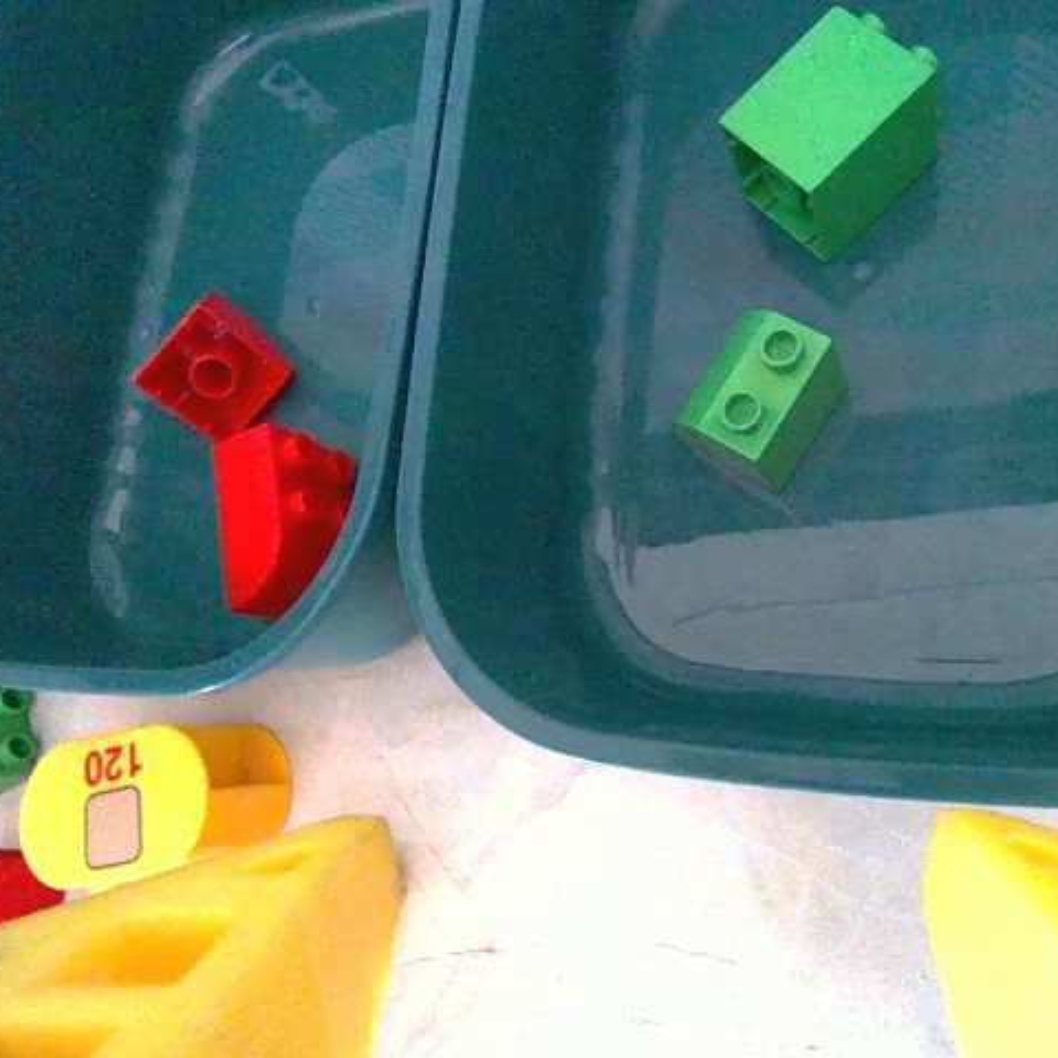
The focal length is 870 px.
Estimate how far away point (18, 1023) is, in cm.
5.7
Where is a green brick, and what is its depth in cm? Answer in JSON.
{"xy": [834, 133], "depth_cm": 19.2}
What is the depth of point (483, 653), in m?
0.162
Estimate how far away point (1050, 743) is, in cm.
15.7
